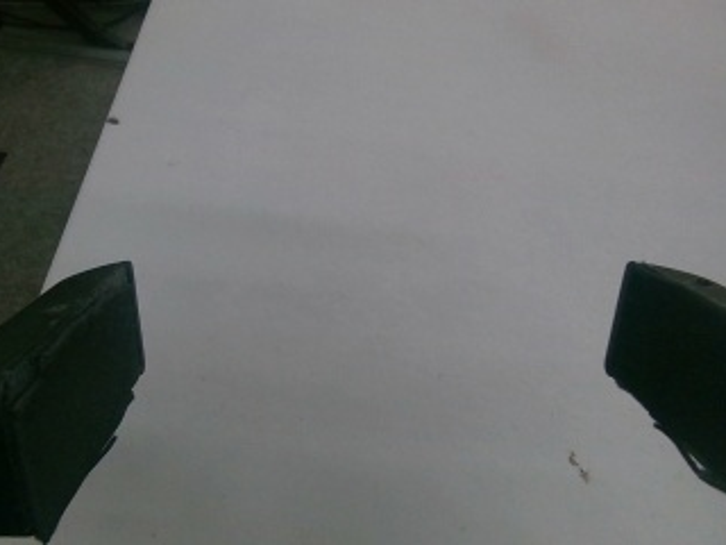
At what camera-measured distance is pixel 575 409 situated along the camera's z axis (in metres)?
0.160

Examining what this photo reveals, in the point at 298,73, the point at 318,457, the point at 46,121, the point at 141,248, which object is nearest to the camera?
the point at 318,457

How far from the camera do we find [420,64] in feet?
0.840

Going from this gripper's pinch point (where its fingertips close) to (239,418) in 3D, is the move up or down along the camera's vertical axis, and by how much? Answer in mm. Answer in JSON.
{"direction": "down", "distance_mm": 38}

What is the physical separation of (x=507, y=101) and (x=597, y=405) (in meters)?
0.158

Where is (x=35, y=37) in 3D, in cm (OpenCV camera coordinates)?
(-75.6, -54.3, 107.0)

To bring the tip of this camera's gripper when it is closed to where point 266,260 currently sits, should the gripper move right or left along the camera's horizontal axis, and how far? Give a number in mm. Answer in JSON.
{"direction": "left", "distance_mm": 33}

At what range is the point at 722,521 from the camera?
15.1 centimetres

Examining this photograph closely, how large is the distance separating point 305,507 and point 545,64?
26.6 centimetres

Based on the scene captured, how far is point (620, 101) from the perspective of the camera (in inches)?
11.03

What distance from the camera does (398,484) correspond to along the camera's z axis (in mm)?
133

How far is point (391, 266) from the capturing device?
17.5 centimetres

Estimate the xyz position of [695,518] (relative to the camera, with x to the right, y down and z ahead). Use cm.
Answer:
(9.6, 7.1, 15.0)

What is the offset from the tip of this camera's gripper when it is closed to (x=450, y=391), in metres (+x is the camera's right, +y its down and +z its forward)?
(0.026, 0.034, 0.041)

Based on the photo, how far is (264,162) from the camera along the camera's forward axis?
0.190 m

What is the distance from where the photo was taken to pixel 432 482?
0.136 metres

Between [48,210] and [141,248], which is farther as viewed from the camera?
[48,210]

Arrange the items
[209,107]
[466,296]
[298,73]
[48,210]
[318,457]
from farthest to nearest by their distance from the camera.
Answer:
[48,210], [298,73], [209,107], [466,296], [318,457]

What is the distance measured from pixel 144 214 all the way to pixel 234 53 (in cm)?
10.6

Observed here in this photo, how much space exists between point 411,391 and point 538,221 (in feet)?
0.324

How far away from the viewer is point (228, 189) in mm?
178

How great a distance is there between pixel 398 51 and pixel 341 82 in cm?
4.7

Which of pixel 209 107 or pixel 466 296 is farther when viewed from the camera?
pixel 209 107

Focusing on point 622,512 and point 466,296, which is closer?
point 622,512

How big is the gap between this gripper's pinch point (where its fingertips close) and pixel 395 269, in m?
0.064

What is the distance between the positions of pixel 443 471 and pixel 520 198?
0.123 meters

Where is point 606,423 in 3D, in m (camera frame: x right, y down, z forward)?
(0.076, 0.047, 0.160)
